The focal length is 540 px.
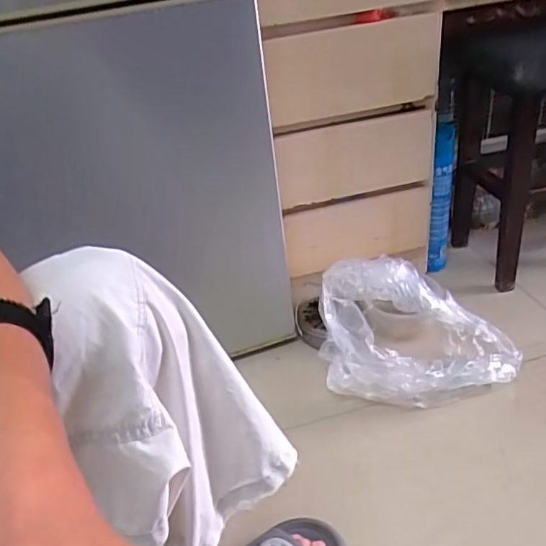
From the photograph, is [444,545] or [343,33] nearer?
[444,545]

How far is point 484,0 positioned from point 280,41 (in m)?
0.345

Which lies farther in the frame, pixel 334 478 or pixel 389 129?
pixel 389 129

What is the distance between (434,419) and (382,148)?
491 mm

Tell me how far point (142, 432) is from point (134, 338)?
61 mm

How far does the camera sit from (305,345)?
1100 millimetres

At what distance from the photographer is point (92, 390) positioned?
349 mm

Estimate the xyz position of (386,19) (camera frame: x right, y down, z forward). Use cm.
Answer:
(18.2, -40.5, 87.2)

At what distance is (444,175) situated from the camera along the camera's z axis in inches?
44.71

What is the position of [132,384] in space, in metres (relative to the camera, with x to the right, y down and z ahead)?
(-0.089, 0.071, 0.347)

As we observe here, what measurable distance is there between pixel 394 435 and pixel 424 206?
0.458 m

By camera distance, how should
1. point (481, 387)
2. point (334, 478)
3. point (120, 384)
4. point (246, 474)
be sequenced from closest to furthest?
point (120, 384), point (246, 474), point (334, 478), point (481, 387)

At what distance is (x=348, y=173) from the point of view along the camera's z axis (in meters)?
1.009

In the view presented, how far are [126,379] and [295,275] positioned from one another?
795mm

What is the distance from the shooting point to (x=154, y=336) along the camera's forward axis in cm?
38.1

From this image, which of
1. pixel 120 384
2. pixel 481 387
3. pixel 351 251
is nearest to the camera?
pixel 120 384

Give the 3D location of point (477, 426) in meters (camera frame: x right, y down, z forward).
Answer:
(0.336, 0.252, 0.893)

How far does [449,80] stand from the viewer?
3.604ft

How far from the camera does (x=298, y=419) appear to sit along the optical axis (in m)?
0.960

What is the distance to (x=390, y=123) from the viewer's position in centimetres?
99.3

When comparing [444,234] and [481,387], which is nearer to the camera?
[481,387]

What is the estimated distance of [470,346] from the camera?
1.032 meters

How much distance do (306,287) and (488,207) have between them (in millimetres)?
561
